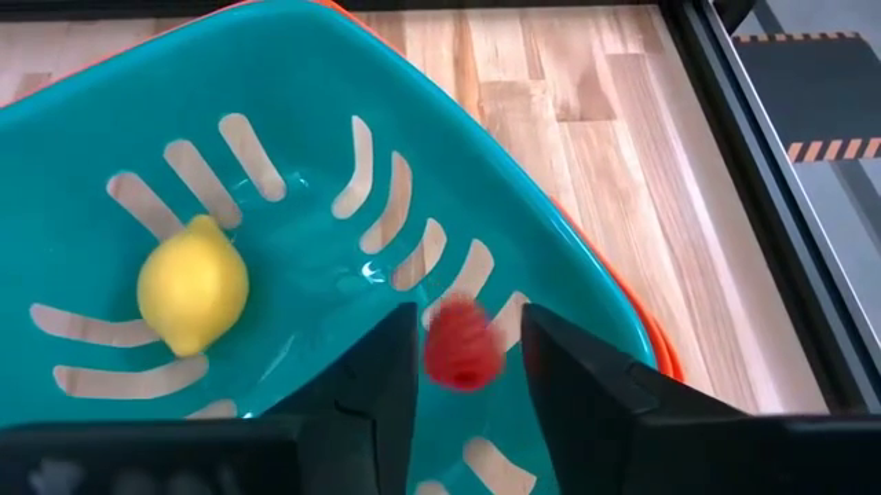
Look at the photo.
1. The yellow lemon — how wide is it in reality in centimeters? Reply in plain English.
Close to 4.7 centimetres.
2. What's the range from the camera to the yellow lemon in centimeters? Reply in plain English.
Depth: 18.4 centimetres.
